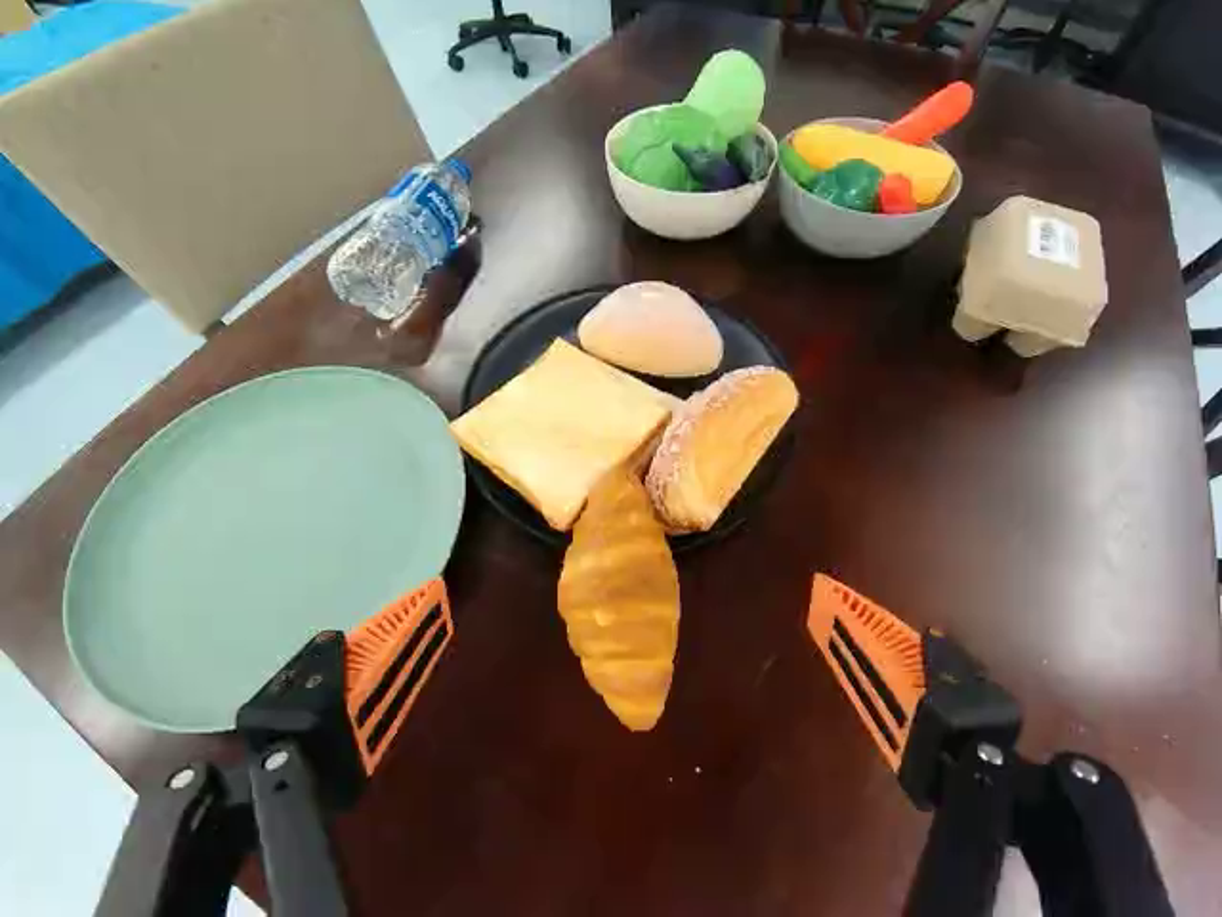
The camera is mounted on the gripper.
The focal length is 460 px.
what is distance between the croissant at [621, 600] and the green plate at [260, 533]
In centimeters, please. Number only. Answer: 25.9
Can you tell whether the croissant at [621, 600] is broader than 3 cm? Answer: Yep.
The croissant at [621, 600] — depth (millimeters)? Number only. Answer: 237
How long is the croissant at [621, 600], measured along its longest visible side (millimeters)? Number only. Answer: 142
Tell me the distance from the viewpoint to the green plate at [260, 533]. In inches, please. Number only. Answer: 12.2
